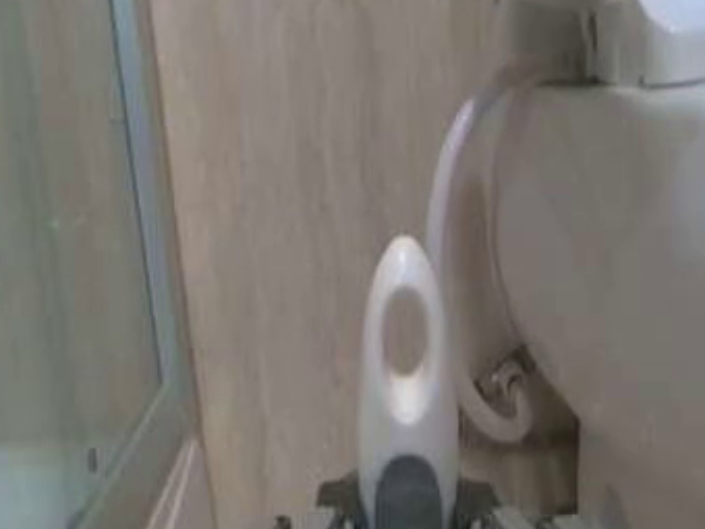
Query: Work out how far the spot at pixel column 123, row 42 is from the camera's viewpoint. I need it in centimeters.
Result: 69.6 centimeters.
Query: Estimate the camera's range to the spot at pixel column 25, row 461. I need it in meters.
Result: Somewhere near 0.547 meters.
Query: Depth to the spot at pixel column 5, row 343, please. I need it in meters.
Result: The camera is 0.542 meters from the spot at pixel column 5, row 343.
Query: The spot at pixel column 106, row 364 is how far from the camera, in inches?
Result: 26.5 inches or so.
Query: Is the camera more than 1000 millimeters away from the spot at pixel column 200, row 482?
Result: no
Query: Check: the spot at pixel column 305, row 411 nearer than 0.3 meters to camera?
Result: no
